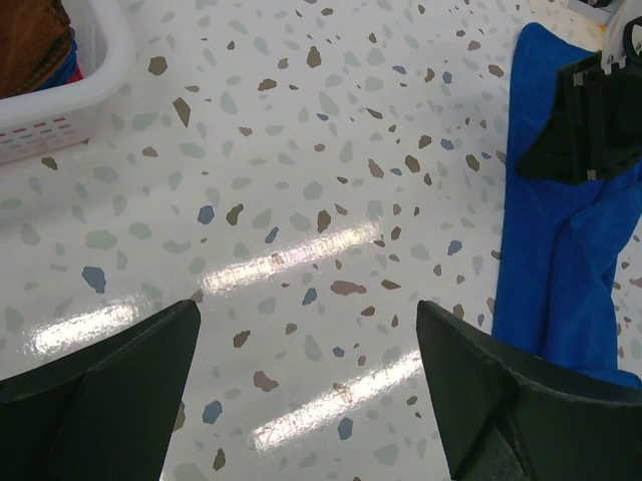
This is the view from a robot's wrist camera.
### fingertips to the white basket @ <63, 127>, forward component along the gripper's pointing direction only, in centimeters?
About 13.5 centimeters

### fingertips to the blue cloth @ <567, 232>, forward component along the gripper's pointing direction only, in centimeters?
About 19.3 centimeters

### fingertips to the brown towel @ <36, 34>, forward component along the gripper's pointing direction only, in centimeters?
About 15.6 centimeters

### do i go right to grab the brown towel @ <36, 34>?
No

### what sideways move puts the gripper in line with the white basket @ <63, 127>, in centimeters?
15.5 centimeters to the left

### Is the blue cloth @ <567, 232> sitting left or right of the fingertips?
Right

